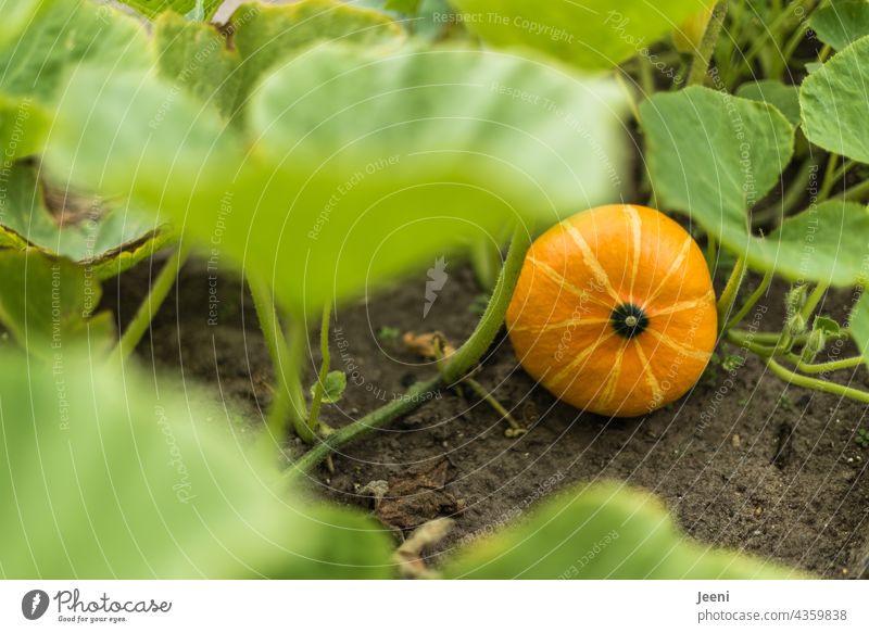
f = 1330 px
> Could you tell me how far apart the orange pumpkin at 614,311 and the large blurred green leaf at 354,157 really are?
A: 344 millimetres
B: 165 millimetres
A: 344 millimetres
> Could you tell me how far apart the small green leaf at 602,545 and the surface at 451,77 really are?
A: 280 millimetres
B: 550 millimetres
A: 280 millimetres
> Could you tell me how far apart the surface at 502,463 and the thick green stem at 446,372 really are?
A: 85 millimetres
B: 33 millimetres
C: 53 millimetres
A: 85 millimetres
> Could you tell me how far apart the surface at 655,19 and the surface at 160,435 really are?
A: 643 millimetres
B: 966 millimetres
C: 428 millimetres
C: 428 millimetres
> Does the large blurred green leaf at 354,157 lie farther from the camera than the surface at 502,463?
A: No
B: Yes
A: No
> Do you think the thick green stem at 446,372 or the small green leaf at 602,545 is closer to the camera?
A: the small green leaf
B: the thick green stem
A: the small green leaf
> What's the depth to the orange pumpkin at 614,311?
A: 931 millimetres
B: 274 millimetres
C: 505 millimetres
A: 931 millimetres
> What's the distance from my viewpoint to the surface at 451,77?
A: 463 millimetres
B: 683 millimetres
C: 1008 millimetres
B: 683 millimetres
